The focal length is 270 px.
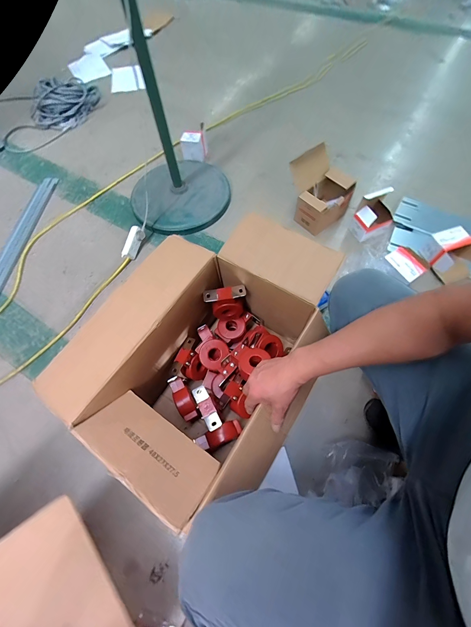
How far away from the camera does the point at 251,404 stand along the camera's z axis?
513 millimetres

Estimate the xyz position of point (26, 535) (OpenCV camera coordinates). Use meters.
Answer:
(-0.365, 0.389, 0.472)

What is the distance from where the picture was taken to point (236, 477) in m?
0.465

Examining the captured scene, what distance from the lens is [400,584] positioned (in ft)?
1.048

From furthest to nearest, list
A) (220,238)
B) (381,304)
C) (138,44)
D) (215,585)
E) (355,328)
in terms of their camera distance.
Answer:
(220,238) → (138,44) → (381,304) → (355,328) → (215,585)

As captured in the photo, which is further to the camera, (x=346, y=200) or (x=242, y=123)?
(x=242, y=123)

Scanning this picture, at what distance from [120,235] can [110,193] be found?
0.243 meters

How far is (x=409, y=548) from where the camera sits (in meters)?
0.350

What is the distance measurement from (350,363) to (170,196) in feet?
3.053

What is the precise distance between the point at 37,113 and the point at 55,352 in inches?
51.78

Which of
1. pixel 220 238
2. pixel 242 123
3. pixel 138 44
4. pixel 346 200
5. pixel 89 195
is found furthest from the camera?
pixel 242 123

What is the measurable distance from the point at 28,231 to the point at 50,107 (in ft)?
2.441

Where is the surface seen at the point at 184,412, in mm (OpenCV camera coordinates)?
(-129, 251, 686)

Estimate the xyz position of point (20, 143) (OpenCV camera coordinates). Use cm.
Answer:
(-104.9, -83.3, 132.0)

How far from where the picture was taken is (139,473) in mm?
478

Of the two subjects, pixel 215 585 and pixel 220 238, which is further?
pixel 220 238

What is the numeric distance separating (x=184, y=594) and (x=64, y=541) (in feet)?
0.991

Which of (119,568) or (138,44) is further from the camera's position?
(138,44)

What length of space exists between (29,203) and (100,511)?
1.184m

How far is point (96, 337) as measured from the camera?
0.618 m

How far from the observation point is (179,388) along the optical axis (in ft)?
2.345

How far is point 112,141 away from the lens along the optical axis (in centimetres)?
129.1

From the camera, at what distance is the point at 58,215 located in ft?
3.649
